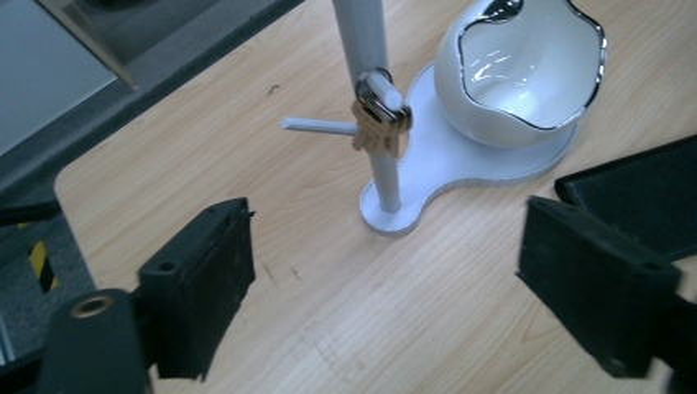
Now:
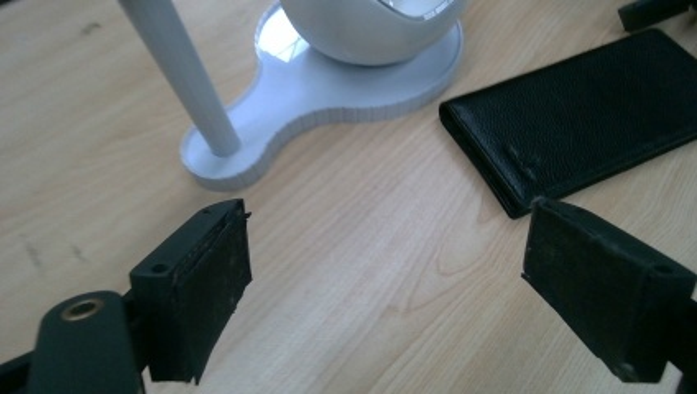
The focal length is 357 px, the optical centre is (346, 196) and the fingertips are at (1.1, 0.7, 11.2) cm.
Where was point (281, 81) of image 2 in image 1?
[429, 151]
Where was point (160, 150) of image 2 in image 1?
[339, 199]
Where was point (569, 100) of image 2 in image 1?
[671, 184]
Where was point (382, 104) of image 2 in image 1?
[509, 177]
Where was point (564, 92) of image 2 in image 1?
[666, 175]
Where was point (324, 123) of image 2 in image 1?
[460, 186]
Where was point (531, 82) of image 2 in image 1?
[638, 164]
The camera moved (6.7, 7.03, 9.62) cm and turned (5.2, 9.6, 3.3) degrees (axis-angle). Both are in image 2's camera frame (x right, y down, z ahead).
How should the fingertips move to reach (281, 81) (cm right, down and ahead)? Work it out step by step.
In image 1: (429, 151)
Lens distortion: small
Without the rotation = (429, 151) rotated by (-5.2, -9.6, -3.3) degrees = (366, 182)
Shift in y = 182 - 81 = 101 px
Pixels from centre = 182 - 196 = -14 px
Depth = (focal length * move down - pixels from centre * move ahead) / shift = (357 * 7.03 - (-14) * 9.62) / 101 = (2509.71 - (-134.68)) / 101 = 2644.39 / 101 = 26.2 cm
Right of the camera = (x - centre x) * depth / focal length = (281 - 346) * 26.2 / 357 = -4.8 cm
Down from the camera = (y - centre y) * depth / focal length = (81 - 196) * 26.2 / 357 = -8.4 cm
From the fingertips = (right, down, depth) - fingertips = (-4.8, -8.4, 26.2) - (1.1, 0.7, 11.2) = (-5.9, -9.1, 15.0) cm
Would closing now pinch that exact spot? no
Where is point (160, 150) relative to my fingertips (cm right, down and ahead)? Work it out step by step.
In image 1: (339, 199)
Lens distortion: small
Without the rotation = (339, 199) rotated by (-5.2, -9.6, -3.3) degrees = (279, 234)
Shift in x = 279 - 160 = 119 px
Pixels from centre = 279 - 346 = -67 px
Depth = (focal length * move right - pixels from centre * move ahead) / shift = (357 * 6.7 - (-67) * 9.62) / 119 = (2391.9 - (-644.54)) / 119 = 3036.44 / 119 = 25.5 cm
Right of the camera = (x - centre x) * depth / focal length = (160 - 346) * 25.5 / 357 = -13.3 cm
Down from the camera = (y - centre y) * depth / focal length = (150 - 196) * 25.5 / 357 = -3.3 cm
From the fingertips = (right, down, depth) - fingertips = (-13.3, -3.3, 25.5) - (1.1, 0.7, 11.2) = (-14.4, -4.0, 14.3) cm
Would closing now pinch that exact spot? no
